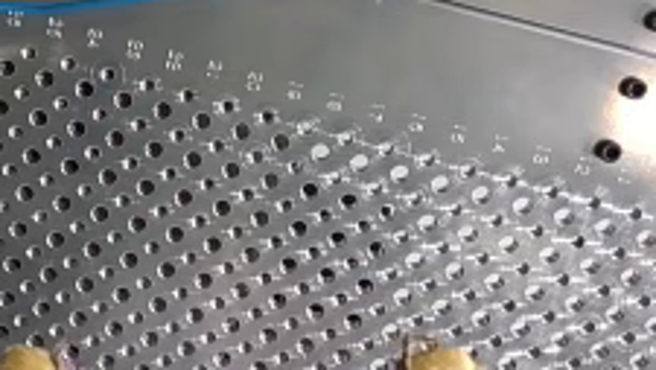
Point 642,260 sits 44 centimetres from the camera.
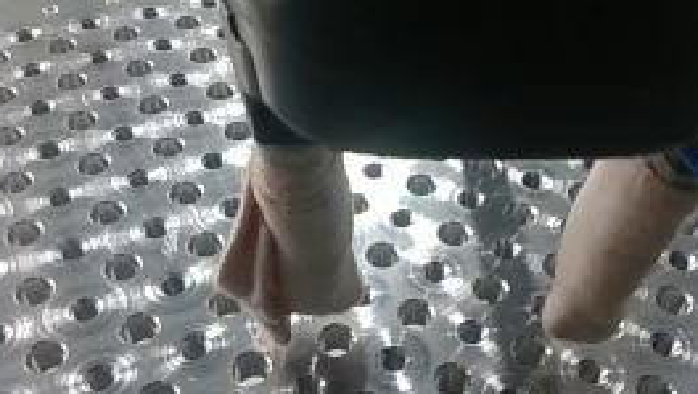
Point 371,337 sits 18 centimetres from the camera.
